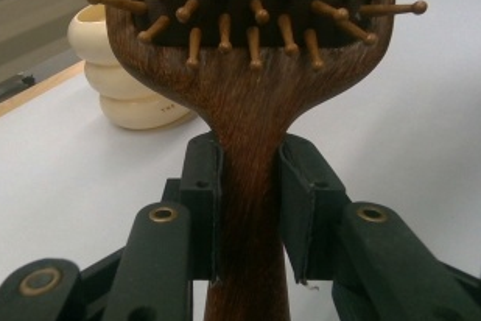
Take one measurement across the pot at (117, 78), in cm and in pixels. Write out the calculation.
True span ~ 11.0 cm
Opposite edges: (71, 20), (159, 127)
Apparent span = sqrt((159 - 71)**2 + (127 - 20)**2) = 139 px
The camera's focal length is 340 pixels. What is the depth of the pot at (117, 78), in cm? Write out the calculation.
Depth = focal length * true span / apparent span = 340 * 11.0 / 139 = 26.9 cm
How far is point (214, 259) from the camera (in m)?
0.076
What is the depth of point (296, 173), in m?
0.079
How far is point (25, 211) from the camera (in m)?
0.253
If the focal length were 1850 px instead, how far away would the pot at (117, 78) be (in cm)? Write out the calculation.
Depth = focal length * true span / apparent span = 1850 * 11.0 / 139 = 146.4 cm
